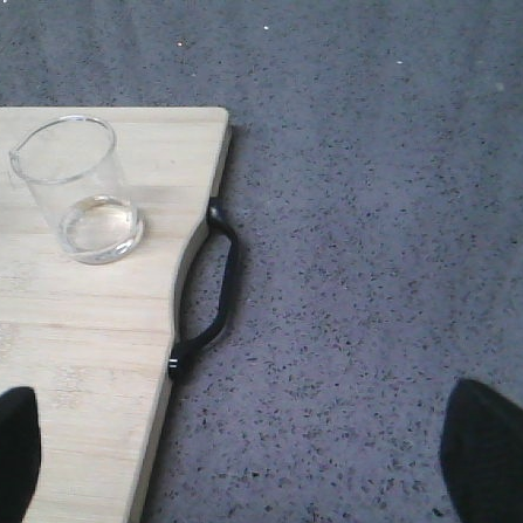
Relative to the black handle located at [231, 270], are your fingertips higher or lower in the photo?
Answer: The fingertips are lower in the photo.
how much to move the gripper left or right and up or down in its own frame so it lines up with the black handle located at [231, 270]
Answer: Move 0.3in left and 1.4in down.
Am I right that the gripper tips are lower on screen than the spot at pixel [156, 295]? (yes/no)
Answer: Yes.
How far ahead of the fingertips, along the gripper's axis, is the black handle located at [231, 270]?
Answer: Around 7.1in forward.
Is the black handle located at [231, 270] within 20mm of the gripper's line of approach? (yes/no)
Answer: No
